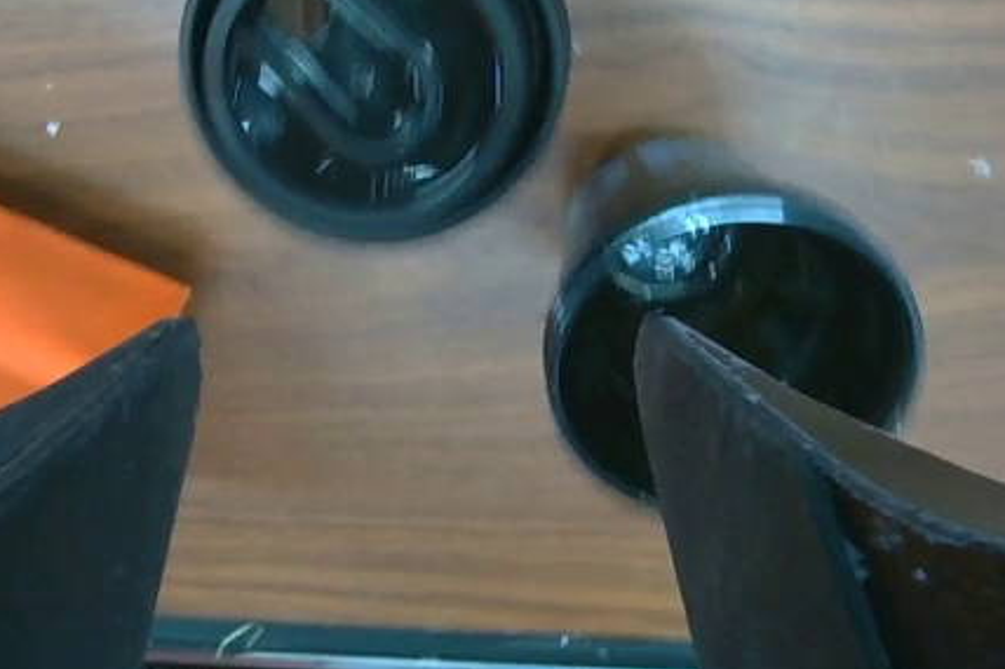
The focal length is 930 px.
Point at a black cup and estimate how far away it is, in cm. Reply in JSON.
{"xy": [736, 266], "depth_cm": 30.1}
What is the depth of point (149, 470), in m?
0.121
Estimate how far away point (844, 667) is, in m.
0.076
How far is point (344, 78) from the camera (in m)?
0.205
